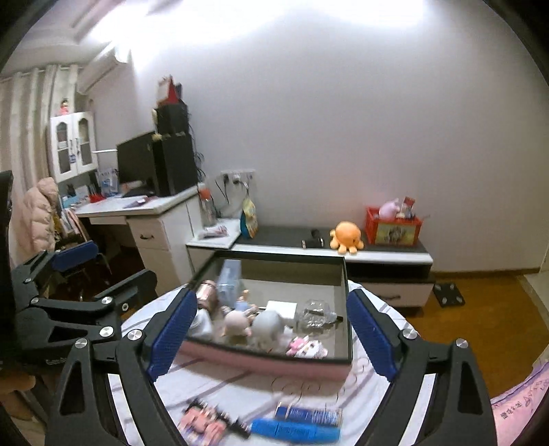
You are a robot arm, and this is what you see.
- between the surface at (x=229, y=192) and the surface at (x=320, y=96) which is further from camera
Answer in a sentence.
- I think the surface at (x=229, y=192).
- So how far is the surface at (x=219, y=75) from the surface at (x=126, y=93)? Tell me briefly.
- Looks like 1018 mm.
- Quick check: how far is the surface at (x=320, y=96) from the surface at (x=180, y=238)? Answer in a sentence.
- It's about 1201 mm.
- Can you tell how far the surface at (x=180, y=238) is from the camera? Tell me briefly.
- About 1187 mm from the camera.
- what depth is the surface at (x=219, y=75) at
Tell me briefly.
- 1087 mm or so.
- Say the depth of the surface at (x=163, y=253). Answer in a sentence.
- It's 1114 mm away.
